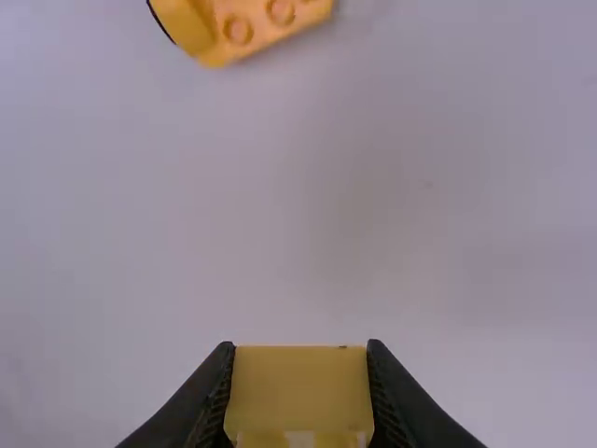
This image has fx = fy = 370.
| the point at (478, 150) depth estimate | 5.9 in |
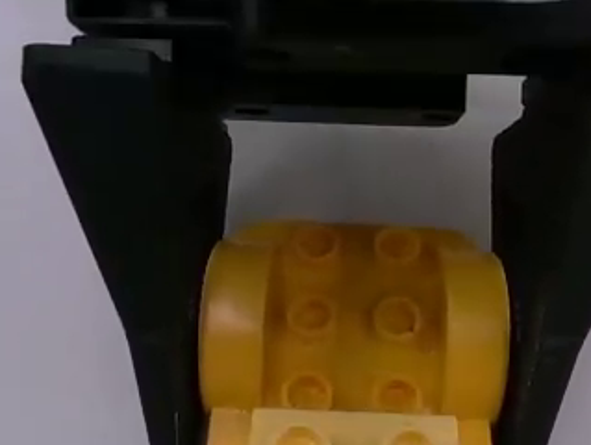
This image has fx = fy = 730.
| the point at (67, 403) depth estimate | 5.9 in |
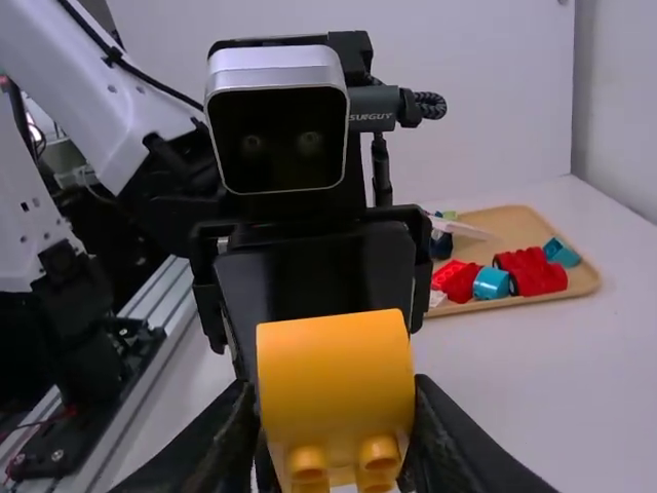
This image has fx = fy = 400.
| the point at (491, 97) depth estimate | 28.0 in |
